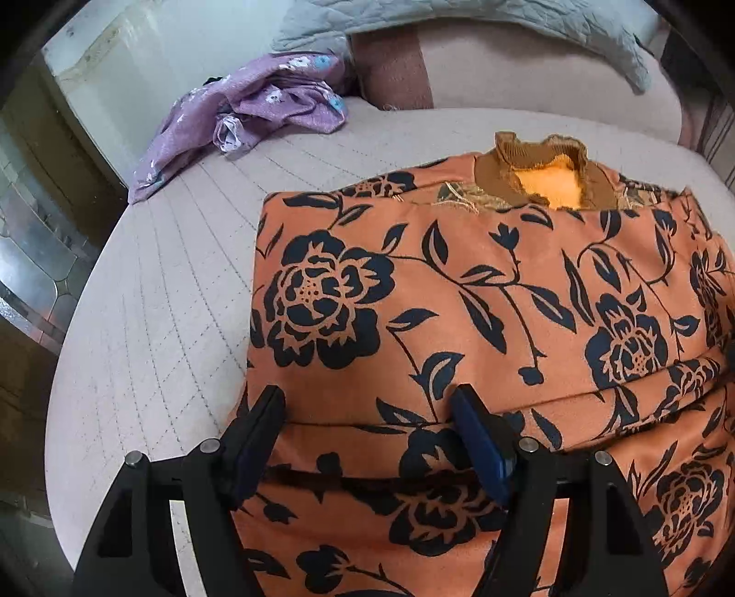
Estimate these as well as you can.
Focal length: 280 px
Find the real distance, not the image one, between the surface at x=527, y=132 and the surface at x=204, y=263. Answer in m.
around 0.383 metres

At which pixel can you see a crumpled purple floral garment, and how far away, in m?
x=257, y=109, 0.258 metres

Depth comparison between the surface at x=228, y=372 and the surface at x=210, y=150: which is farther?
the surface at x=210, y=150

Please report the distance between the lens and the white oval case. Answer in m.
not in the image

